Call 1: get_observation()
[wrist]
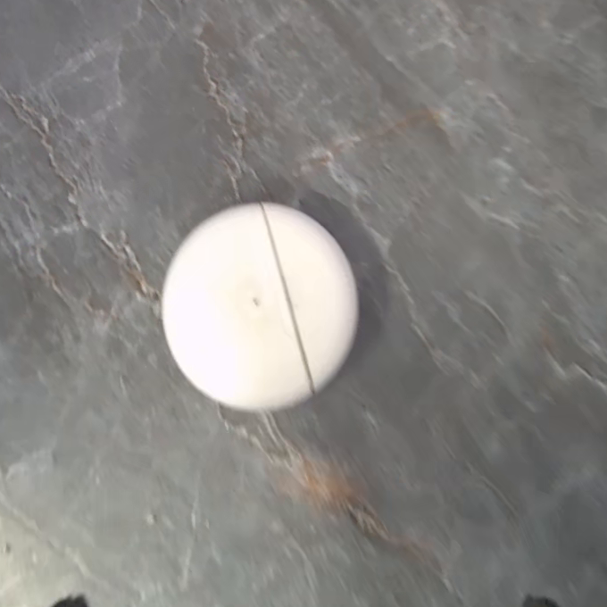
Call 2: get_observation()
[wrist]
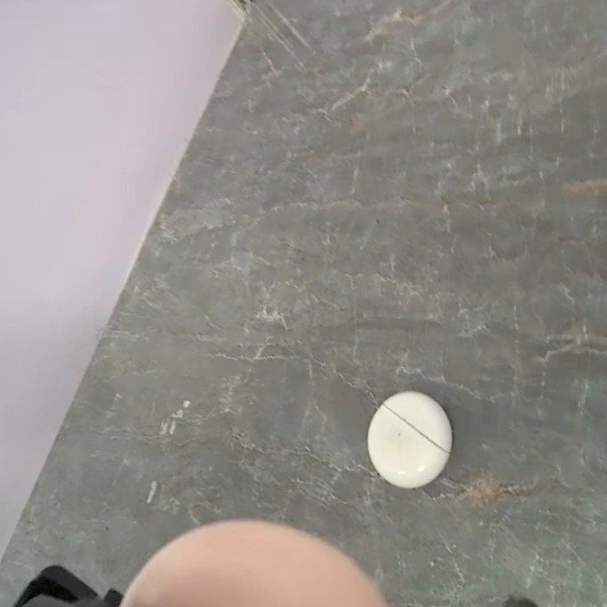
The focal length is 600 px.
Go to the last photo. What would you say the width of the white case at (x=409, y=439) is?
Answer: The white case at (x=409, y=439) is roughly 0.048 m across.
